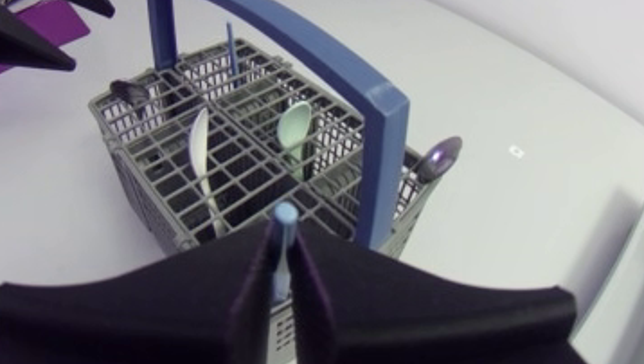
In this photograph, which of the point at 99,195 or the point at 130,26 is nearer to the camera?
the point at 99,195

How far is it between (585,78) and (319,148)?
0.559m

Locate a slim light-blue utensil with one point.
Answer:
(283, 218)

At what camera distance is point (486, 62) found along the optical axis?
57.8cm

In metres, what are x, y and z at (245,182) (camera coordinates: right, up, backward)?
(-0.045, -0.001, -0.238)

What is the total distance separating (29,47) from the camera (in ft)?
0.714

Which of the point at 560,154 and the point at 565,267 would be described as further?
the point at 560,154

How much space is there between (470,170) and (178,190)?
315 mm

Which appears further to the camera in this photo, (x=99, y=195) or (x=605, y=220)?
(x=605, y=220)

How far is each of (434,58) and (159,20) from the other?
425 mm

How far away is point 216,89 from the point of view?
0.294 meters

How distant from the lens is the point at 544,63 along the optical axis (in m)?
0.598

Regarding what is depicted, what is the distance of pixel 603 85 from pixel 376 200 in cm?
60.5

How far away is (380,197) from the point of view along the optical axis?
0.176 meters

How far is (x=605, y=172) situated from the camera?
43.5 cm

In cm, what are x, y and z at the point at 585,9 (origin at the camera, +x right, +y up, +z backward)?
(42.9, 25.2, -51.2)

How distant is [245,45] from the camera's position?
33.1 centimetres

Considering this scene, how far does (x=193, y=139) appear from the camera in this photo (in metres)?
0.217
